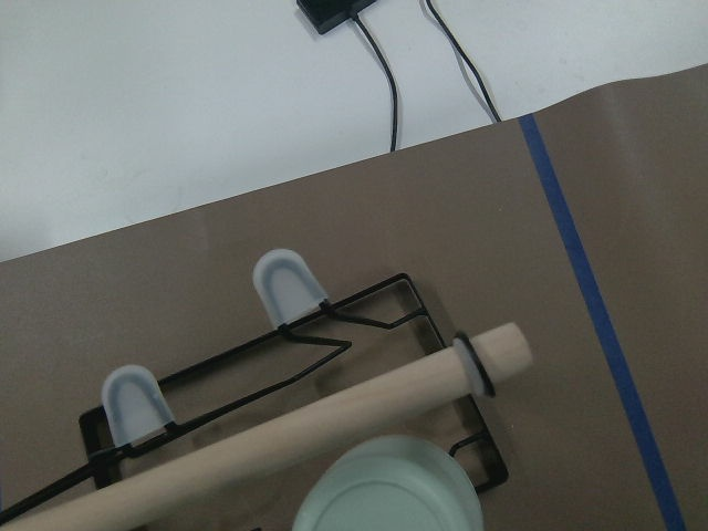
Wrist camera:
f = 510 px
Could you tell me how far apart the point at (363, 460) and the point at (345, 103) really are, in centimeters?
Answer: 38.4
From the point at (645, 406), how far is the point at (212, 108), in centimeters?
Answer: 43.8
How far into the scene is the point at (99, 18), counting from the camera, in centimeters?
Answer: 54.5
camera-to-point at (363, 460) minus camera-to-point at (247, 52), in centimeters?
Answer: -34.3
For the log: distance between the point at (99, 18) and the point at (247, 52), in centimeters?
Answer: 17.7
